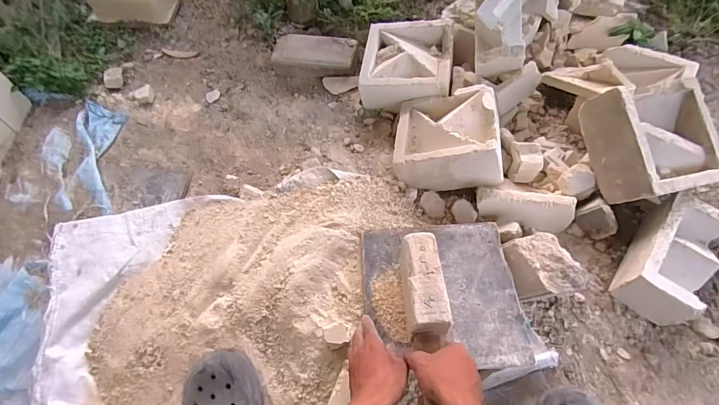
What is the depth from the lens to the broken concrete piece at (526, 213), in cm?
73.6
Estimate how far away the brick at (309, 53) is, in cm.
100.6
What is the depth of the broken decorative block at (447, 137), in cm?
81.7
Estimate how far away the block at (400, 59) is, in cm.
92.1
